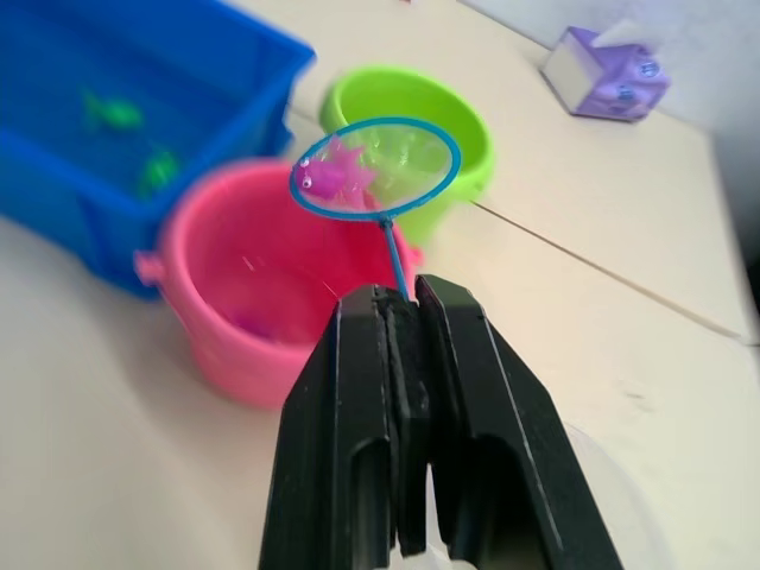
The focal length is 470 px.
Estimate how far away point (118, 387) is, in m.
0.253
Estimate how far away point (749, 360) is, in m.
0.426
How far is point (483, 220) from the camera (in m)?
0.400
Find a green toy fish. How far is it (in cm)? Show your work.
Location: (116, 113)
Endpoints: (86, 108), (141, 115)
Apparent span = √((141 − 86)² + (115 − 108)²) = 55 px
True span ≈ 3.6 cm
Distance from the camera = focal length × true span / apparent span = 470 × 3.6 / 55 = 30.8 cm
